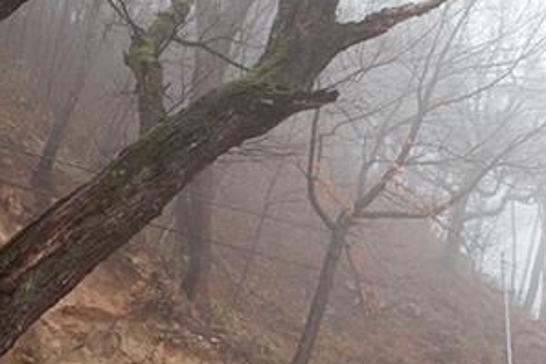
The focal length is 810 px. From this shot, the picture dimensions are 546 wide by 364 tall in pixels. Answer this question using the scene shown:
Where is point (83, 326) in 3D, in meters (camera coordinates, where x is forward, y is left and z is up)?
(11.99, 2.87, -2.18)

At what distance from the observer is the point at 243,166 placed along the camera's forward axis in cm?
2264

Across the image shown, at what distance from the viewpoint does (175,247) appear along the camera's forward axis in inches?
614

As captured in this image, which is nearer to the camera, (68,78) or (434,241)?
(68,78)

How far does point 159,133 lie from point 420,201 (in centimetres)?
1279

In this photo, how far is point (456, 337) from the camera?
20616 mm

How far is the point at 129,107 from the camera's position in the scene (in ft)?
54.0

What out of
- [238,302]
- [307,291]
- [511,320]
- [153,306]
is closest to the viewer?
[153,306]

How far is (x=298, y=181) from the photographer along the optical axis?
24114 mm

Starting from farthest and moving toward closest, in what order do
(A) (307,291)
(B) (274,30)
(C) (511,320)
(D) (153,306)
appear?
(C) (511,320)
(A) (307,291)
(D) (153,306)
(B) (274,30)

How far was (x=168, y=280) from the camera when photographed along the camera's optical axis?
47.3 ft

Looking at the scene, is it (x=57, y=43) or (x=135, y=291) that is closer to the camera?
(x=135, y=291)

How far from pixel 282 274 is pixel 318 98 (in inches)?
481

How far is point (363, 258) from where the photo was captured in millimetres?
22894

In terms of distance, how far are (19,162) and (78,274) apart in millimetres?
7834

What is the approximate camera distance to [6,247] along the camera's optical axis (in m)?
6.97

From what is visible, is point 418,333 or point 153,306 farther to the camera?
point 418,333

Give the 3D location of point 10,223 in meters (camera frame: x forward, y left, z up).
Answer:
(12.75, 4.22, -0.66)

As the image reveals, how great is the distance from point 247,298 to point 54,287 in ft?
32.9

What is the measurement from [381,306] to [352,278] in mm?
1096

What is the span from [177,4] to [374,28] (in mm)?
4677

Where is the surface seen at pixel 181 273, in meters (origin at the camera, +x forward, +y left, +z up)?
(15.07, 1.73, -1.71)

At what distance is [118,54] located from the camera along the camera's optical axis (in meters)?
20.7
